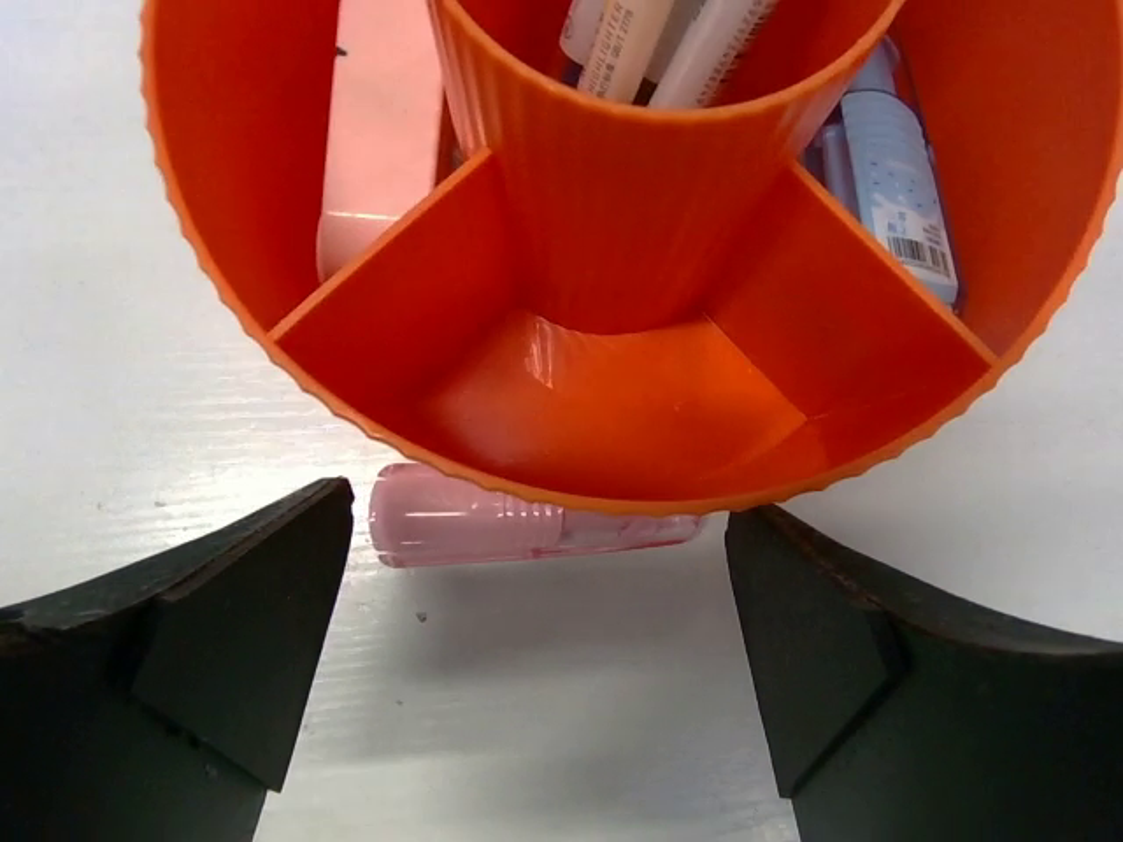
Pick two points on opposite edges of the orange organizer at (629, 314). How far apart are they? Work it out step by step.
Real size: about 13.2 cm
Opposite edges: (200, 256), (1087, 256)
Size in the image = 1087 - 200 = 887 px
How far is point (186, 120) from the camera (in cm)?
11.1
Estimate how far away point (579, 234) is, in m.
0.115
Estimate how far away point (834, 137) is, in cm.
13.5
